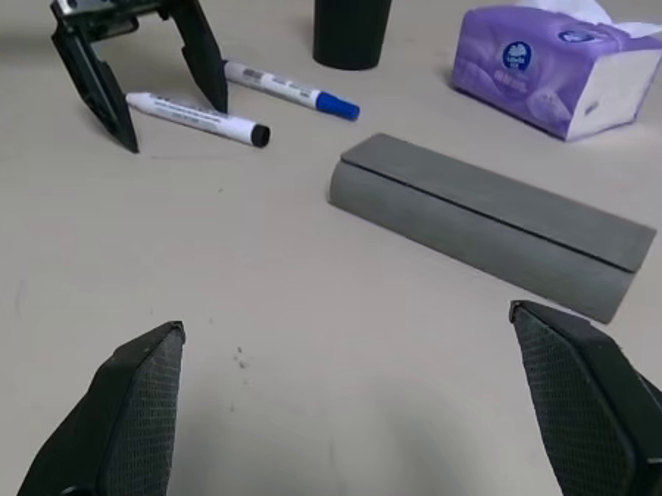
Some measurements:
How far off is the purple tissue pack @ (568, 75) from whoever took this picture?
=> around 39.6 centimeters
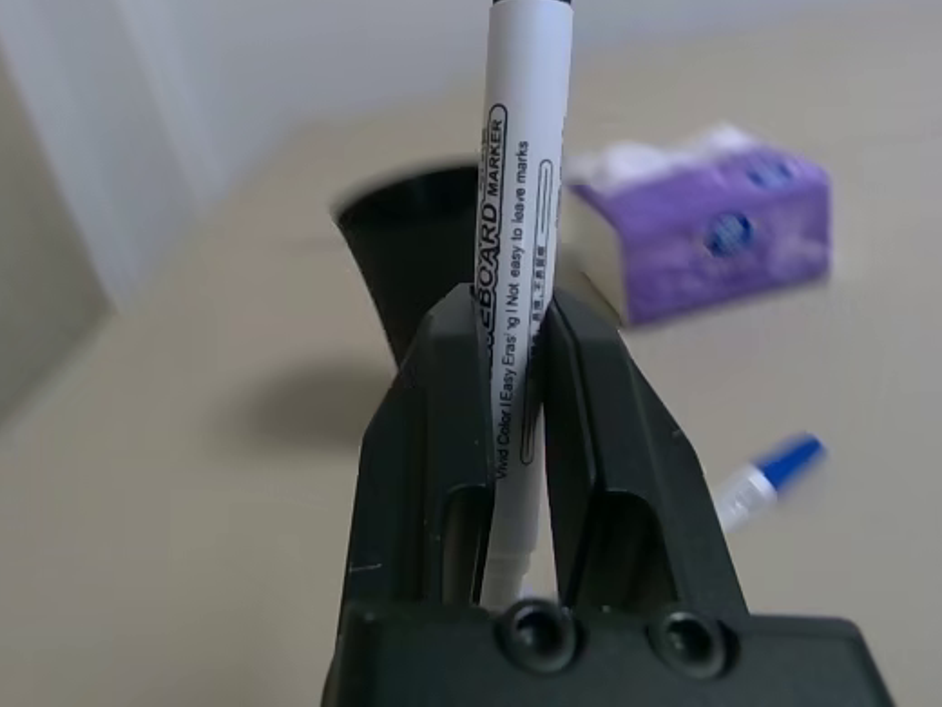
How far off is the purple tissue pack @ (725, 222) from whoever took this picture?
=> around 36.6 centimeters
